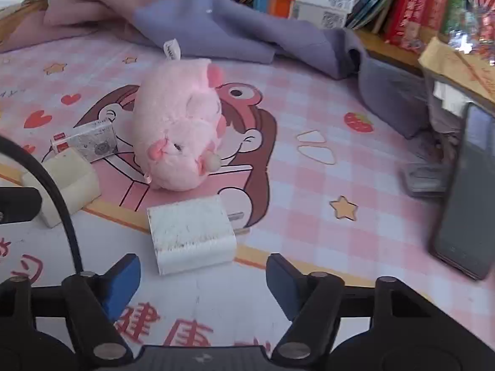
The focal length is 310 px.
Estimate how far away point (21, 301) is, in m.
0.068
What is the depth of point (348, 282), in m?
0.197
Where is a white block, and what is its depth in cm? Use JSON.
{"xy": [192, 232], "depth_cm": 19.1}
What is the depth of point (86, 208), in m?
0.233
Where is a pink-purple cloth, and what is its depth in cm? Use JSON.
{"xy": [211, 25], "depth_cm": 37.5}
